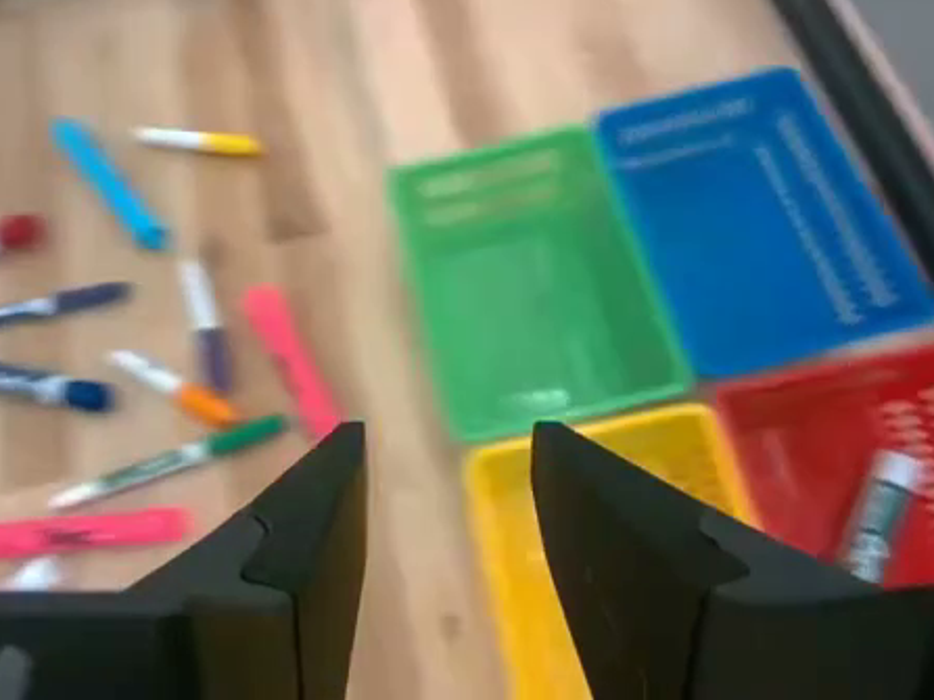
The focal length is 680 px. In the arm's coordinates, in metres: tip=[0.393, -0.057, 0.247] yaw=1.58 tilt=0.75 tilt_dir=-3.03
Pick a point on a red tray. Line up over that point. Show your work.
Red tray: at (884, 429)
Where the gripper would land: (452, 553)
Offset right in the picture: about 0.221 m
Offset up in the picture: about 0.056 m
Picture right, in the arm's axes = (cos(yaw), sin(yaw)) = (cos(1.58), sin(1.58)) = (-0.009, 1.000)
Picture up, in the arm's axes = (-sin(yaw), cos(yaw)) = (-1.000, -0.009)
Move = offset right * picture right + offset up * picture up = 0.221 * (-0.009, 1.000) + 0.056 * (-1.000, -0.009) = (-0.058, 0.220) m
Target = tip + move = (0.393, -0.057) + (-0.058, 0.220) = (0.335, 0.163) m
Distance to move = sqrt((-0.058)^2 + 0.220^2) = 0.228 m
Lined up already (within 0.02 m)? 0.228 >= 0.02, so no
